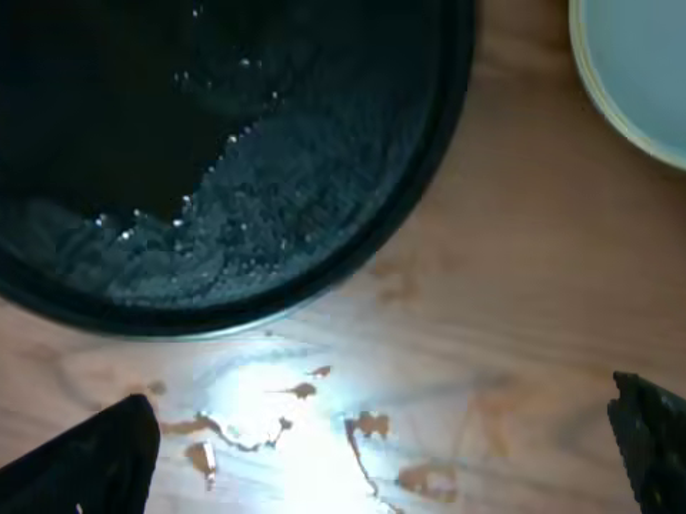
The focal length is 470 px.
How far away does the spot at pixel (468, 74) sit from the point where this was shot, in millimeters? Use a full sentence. From the lens, the spot at pixel (468, 74) is about 267 mm away.
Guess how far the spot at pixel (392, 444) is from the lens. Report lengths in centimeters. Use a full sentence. In camera coordinates, the spot at pixel (392, 444) has a depth of 29.2 cm.
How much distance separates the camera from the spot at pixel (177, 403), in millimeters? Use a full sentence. The z-distance from the camera to the spot at pixel (177, 403) is 303 mm.
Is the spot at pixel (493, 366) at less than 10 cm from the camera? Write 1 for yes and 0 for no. 0
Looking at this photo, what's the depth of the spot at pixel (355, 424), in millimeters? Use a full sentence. Looking through the camera, the spot at pixel (355, 424) is about 294 mm away.
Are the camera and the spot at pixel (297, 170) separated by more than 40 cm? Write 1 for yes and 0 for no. 0
